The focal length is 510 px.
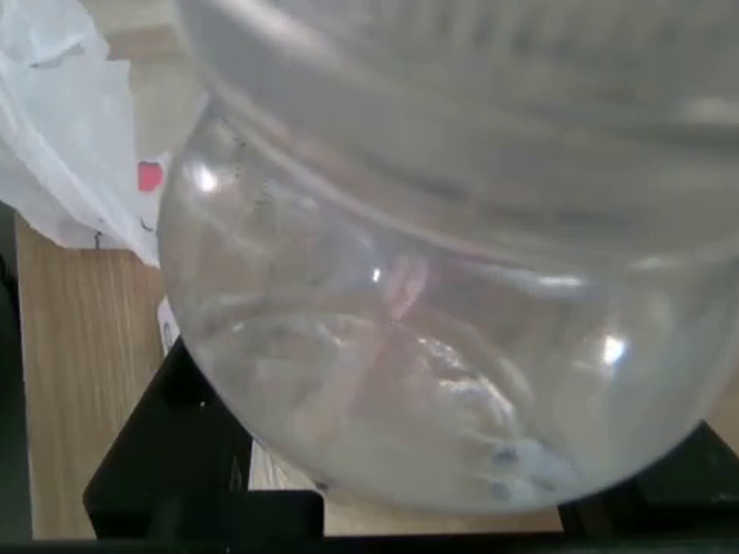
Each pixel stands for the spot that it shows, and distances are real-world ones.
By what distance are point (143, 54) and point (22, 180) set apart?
140 millimetres

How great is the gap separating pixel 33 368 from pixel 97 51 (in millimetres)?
191

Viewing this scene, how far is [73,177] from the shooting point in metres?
0.249

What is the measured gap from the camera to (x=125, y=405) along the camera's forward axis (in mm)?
302

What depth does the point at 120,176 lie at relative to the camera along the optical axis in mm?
261

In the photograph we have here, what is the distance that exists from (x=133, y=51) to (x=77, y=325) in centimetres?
20.9

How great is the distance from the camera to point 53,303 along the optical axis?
304mm

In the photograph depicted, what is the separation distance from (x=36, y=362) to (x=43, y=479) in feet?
0.224

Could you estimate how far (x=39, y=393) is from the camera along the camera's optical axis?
0.286m

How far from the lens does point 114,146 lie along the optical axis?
267 millimetres

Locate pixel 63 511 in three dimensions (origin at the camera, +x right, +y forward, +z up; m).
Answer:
(-0.174, 0.273, -0.134)

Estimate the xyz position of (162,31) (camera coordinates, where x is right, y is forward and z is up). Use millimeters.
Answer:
(-158, 369, 187)

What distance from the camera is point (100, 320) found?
1.023 ft

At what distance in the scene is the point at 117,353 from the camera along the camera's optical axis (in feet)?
1.018

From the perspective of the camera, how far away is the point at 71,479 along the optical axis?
279mm

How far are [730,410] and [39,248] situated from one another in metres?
0.516

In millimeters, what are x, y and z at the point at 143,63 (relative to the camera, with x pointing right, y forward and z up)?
(-171, 367, 162)
